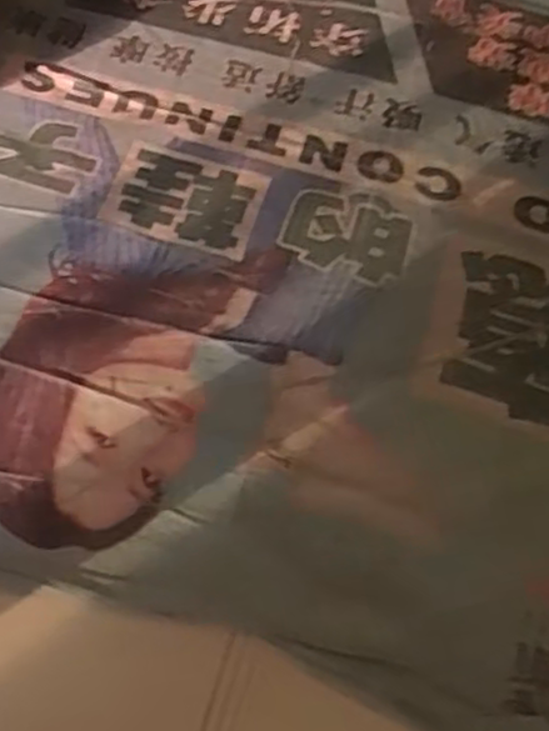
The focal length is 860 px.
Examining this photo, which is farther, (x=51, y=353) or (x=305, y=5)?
(x=305, y=5)

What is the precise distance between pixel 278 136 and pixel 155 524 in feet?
2.20

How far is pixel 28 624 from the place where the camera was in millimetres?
956

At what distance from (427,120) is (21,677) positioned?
1.05 meters

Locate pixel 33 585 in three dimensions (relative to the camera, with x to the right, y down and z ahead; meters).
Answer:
(-0.282, 0.255, 0.973)

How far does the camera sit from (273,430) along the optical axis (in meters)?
1.11

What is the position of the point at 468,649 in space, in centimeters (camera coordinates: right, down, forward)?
(21.4, 32.3, 103.8)

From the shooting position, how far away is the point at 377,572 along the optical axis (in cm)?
106.2

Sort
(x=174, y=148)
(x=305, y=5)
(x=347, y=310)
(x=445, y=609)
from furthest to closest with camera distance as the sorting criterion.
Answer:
(x=305, y=5) > (x=174, y=148) > (x=347, y=310) > (x=445, y=609)

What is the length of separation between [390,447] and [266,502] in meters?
0.18

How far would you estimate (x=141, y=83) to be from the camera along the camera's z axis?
55.59 inches

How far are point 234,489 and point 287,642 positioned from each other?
7.42 inches

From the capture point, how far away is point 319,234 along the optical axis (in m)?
1.29

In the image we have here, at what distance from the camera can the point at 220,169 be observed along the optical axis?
52.45 inches

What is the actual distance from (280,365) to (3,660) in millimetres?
505

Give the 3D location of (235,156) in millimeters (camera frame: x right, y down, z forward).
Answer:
(-66, -333, 1353)

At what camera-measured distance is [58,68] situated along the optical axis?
1394mm

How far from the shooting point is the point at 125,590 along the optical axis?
99.5cm

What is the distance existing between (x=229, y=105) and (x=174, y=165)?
16.3cm

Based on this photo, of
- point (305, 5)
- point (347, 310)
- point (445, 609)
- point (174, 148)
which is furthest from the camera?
point (305, 5)

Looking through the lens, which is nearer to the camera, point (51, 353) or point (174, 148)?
point (51, 353)

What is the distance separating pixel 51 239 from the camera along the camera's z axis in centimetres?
122.6
